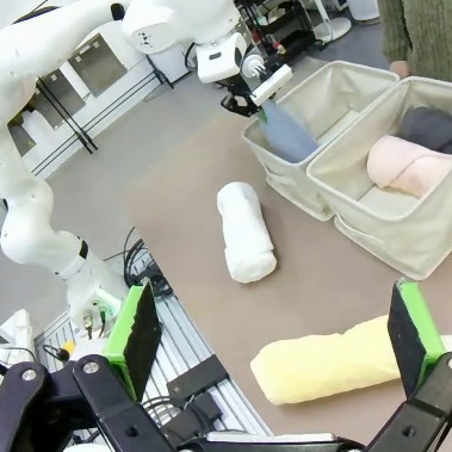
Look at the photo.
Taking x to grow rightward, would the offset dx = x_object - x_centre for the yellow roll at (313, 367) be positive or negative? Positive.
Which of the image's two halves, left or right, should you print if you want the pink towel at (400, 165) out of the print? Left.
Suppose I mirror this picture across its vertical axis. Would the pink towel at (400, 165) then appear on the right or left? Left.
